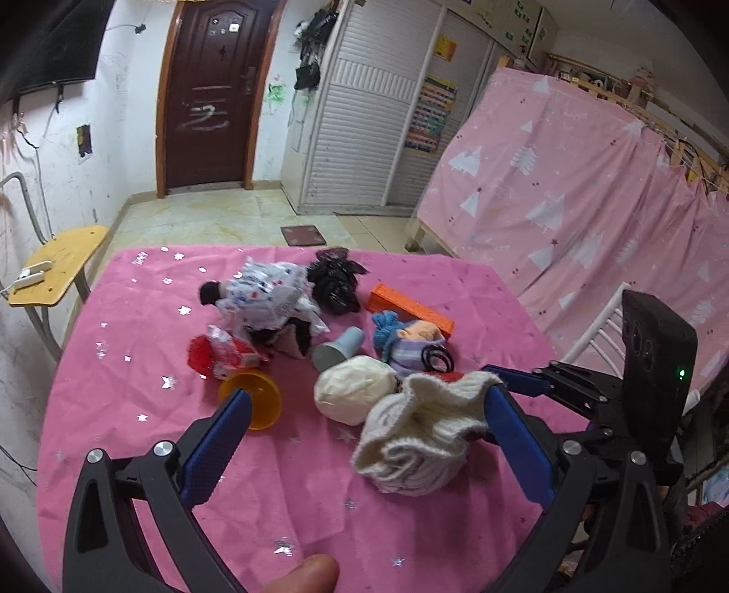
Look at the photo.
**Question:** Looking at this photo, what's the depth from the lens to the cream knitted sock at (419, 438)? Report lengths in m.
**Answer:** 0.136 metres

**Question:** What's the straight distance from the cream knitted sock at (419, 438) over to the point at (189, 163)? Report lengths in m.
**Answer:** 2.618 metres

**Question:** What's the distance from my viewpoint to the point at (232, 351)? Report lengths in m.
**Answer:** 0.159 metres

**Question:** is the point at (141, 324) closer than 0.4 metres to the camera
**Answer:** yes

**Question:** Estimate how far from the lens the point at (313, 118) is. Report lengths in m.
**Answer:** 1.523 metres

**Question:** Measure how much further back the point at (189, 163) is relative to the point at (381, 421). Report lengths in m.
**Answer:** 1.645 metres

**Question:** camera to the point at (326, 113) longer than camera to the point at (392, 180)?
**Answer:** no

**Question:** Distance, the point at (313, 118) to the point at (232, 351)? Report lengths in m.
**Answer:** 1.908 metres

